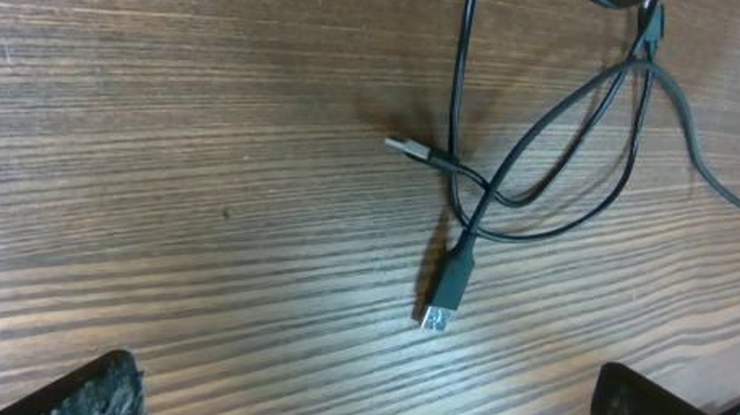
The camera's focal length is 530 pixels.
(1) Which is further off, the spot at 119,140 or the spot at 224,224?
Solution: spot at 224,224
(2) Now determine: the spot at 30,192 or the spot at 533,161, which is farther from the camera?
Solution: spot at 533,161
(3) I want to know how far the spot at 533,161 is from the spot at 628,86. I need it in inches.
Solution: 2.7
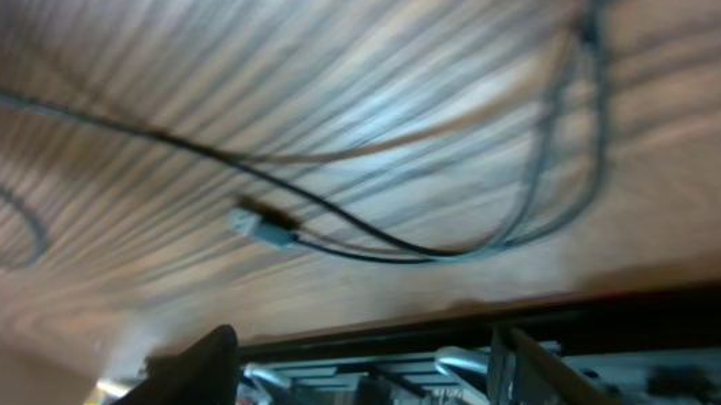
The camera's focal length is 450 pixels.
(4) Which is further off, the spot at 640,334 or the spot at 274,40?
Solution: spot at 640,334
(5) Now determine: the spot at 260,153 or the spot at 290,400, which is farther from the camera?
Solution: spot at 290,400
(6) I want to know how far the spot at 676,33 is from the spot at 260,153. I need it in inches.
Solution: 5.4
